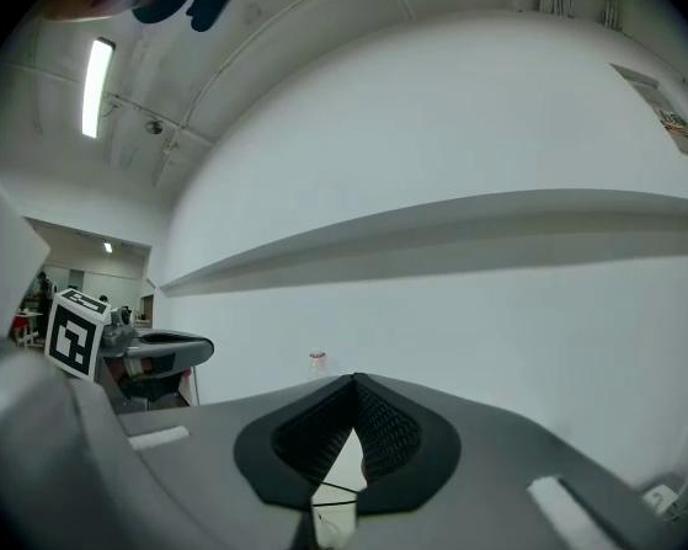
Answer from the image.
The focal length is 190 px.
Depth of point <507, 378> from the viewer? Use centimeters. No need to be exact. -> 36
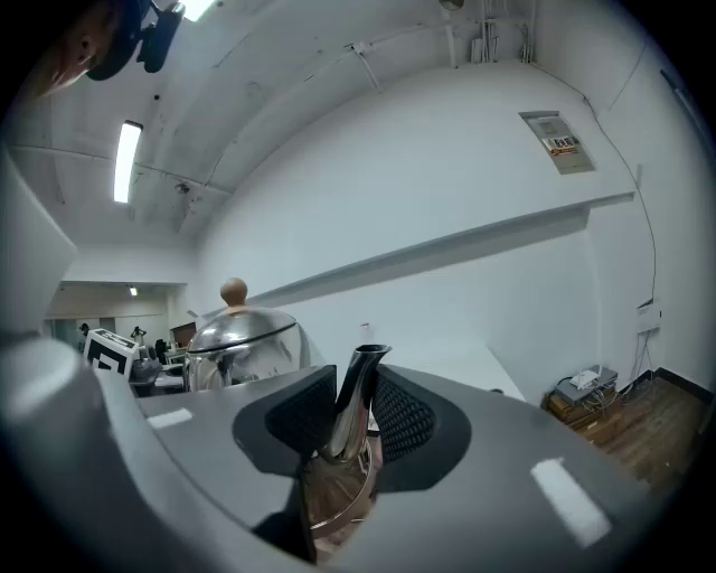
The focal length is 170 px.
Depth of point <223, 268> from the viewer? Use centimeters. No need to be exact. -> 188
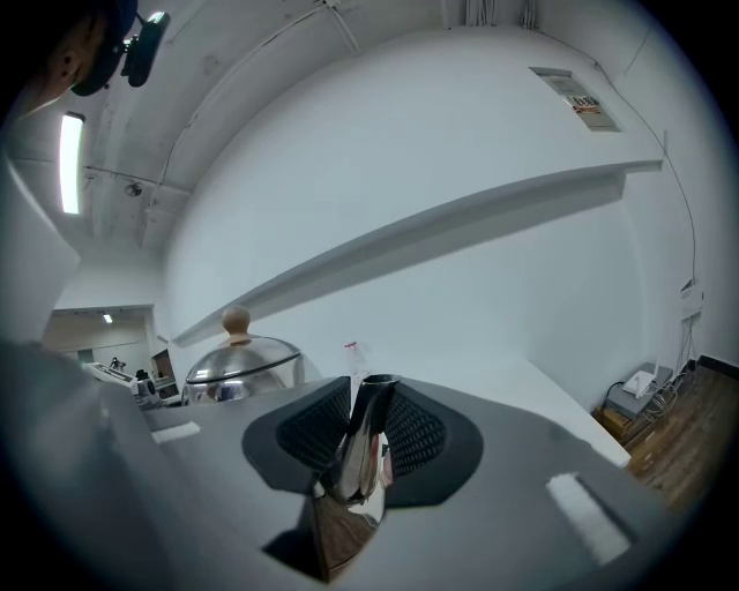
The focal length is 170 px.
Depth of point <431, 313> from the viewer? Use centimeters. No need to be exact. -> 72
